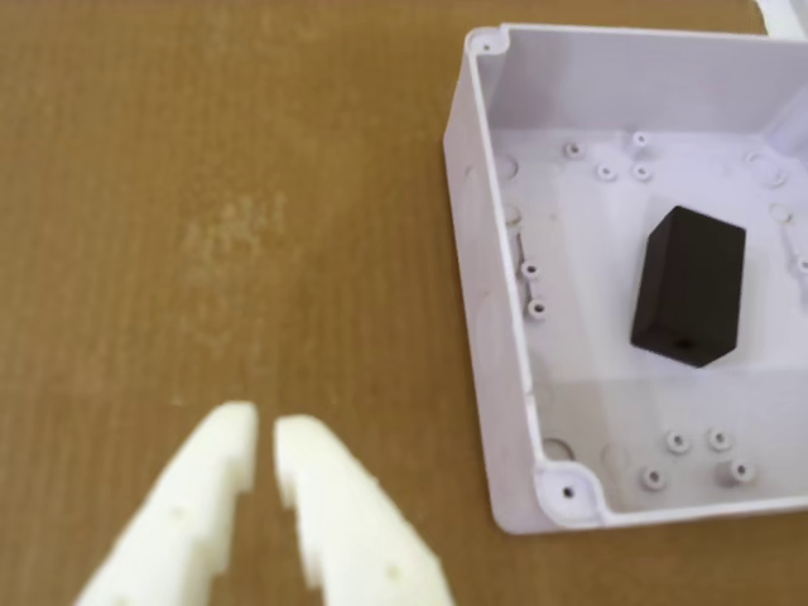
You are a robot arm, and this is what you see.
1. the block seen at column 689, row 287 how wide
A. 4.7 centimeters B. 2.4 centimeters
B. 2.4 centimeters
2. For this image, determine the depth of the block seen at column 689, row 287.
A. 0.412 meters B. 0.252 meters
B. 0.252 meters
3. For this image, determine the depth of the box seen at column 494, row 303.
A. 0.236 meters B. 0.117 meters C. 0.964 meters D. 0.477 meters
A. 0.236 meters
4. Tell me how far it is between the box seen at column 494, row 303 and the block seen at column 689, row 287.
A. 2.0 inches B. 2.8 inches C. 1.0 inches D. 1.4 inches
A. 2.0 inches
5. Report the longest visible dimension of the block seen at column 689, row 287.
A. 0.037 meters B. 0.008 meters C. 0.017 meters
A. 0.037 meters
